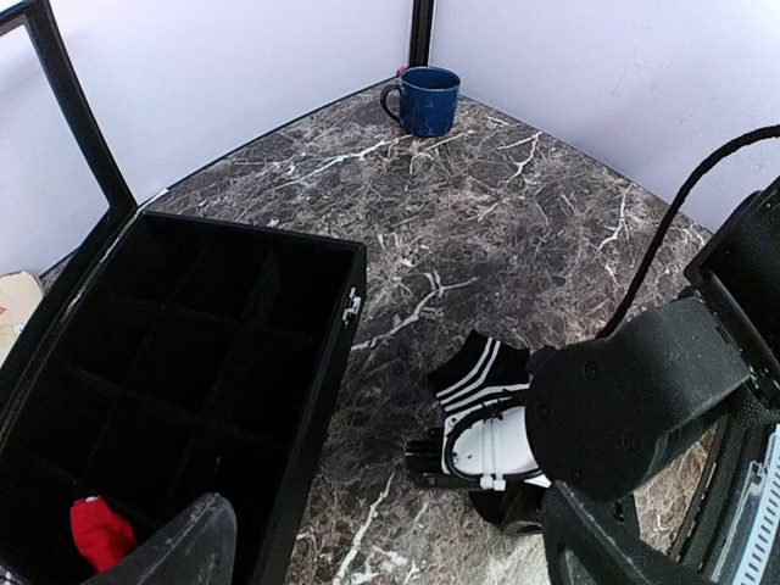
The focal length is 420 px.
In the photo, compared with the black divided box at pixel column 172, row 377, is the red sock down or up?
down
Should the gripper move right or left so that it ends up farther from the red sock?
right
On which side of the black divided box at pixel column 172, row 377 do the gripper's jaws appear in the photo, left or right?
right
Does sliding the red sock across to the black divided box at pixel column 172, row 377 bring it closer to the camera or take it farther from the camera?
farther
